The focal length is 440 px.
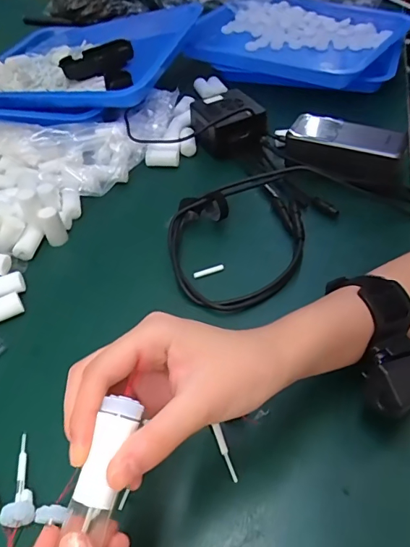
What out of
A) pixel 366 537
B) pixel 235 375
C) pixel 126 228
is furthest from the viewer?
pixel 126 228

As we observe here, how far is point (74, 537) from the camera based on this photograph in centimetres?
18.9

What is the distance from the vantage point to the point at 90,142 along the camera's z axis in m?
0.57

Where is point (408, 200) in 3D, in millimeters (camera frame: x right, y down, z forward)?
(226, -81, 485)

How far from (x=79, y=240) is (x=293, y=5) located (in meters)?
0.62

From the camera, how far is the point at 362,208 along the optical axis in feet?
1.56

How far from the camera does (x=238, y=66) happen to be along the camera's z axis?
679 mm

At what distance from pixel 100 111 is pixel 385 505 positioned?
571mm

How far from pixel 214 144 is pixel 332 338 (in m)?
0.33

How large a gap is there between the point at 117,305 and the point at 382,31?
620mm

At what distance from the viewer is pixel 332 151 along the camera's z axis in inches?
19.34

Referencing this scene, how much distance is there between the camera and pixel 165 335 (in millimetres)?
236

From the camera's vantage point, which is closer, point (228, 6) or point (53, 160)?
point (53, 160)

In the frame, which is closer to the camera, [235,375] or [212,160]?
[235,375]

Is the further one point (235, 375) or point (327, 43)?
point (327, 43)

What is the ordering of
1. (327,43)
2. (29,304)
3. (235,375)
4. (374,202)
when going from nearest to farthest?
(235,375)
(29,304)
(374,202)
(327,43)

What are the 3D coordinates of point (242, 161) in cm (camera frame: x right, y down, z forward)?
(4.6, -13.8, 54.5)

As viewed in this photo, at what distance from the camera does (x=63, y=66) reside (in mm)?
665

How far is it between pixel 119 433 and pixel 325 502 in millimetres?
162

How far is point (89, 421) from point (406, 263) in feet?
0.91

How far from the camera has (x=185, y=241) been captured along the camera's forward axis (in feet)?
1.54

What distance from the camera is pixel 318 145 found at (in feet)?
1.62

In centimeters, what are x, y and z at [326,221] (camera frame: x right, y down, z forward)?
(13.2, -5.6, 47.8)
